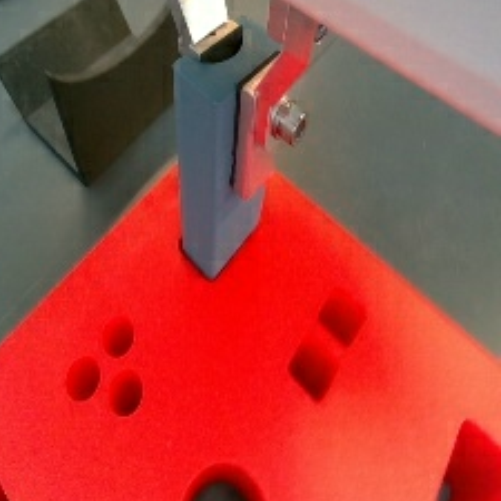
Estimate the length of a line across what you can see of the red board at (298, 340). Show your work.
Actual size ≈ 21.4 cm
Edge pixels: (7, 340), (468, 340)
Size in the image = 468 - 7 = 461 px
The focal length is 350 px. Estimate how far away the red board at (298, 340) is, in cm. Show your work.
Distance = focal length · actual size / size in the image = 350 · 21.4 / 461 = 16.2 cm
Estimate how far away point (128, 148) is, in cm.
27.9
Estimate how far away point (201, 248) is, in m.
0.168
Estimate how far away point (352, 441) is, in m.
0.142
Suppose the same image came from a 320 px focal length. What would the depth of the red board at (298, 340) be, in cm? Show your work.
Distance = focal length · actual size / size in the image = 320 · 21.4 / 461 = 14.9 cm
